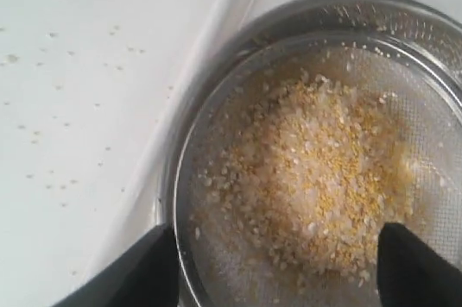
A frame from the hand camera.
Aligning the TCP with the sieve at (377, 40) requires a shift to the right.
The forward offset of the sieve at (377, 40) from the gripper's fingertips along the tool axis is 150 millimeters.
